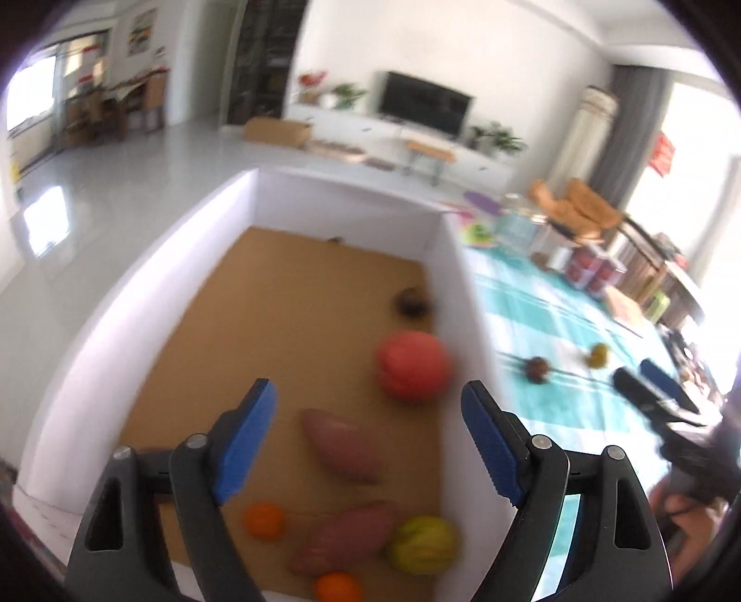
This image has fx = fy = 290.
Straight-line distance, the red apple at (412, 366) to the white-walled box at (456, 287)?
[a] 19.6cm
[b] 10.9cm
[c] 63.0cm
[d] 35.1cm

b

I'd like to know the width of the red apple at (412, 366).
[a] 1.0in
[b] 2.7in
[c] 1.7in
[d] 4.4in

b

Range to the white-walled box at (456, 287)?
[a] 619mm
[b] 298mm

b

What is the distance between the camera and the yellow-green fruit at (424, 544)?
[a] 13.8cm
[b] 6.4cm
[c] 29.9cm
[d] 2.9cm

a

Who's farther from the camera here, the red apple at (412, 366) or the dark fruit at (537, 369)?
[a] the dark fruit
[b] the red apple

a

